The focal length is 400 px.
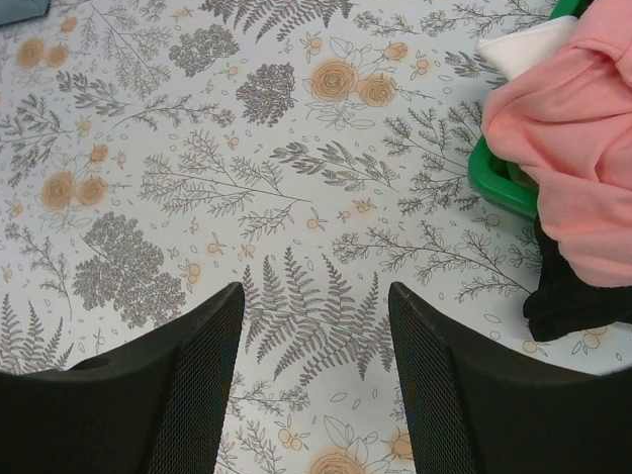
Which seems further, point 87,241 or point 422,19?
point 87,241

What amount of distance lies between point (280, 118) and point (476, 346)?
296 mm

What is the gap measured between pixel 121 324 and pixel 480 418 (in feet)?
1.122

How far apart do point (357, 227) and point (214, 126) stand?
0.164 metres

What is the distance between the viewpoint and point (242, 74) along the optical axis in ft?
1.202

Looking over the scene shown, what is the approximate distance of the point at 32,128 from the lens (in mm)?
419

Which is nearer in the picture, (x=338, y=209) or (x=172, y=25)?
(x=338, y=209)

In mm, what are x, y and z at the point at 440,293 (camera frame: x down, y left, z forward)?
(40, -89, 283)

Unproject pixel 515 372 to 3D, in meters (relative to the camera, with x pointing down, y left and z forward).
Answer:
(0.023, -0.034, 0.068)

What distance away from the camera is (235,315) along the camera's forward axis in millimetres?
133

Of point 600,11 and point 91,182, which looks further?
point 91,182

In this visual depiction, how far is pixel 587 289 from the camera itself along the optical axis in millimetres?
203

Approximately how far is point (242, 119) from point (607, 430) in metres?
0.352

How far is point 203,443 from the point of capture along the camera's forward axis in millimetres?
98

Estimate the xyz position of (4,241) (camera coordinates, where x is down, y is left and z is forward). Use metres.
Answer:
(0.004, 0.312, 0.396)

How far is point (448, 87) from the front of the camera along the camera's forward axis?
314 millimetres

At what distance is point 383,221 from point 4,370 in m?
0.367

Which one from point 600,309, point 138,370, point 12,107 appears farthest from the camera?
point 12,107

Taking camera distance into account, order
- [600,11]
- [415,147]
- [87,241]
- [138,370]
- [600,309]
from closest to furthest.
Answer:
[138,370] → [600,11] → [600,309] → [415,147] → [87,241]

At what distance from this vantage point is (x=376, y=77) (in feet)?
1.088

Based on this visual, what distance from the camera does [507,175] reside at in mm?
239

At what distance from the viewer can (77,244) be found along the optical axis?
372mm

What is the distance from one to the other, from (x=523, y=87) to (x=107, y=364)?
0.689 ft
